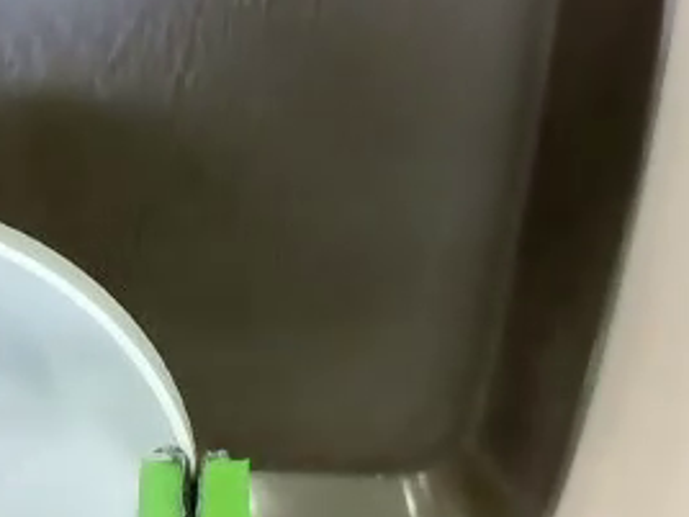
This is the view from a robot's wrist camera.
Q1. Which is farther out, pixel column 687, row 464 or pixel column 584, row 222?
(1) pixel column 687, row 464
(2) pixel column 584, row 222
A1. 1

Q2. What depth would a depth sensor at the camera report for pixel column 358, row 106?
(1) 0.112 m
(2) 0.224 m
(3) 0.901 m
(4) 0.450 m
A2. 2

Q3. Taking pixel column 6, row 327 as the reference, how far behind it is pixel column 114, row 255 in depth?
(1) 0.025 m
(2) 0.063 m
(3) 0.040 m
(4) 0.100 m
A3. 2

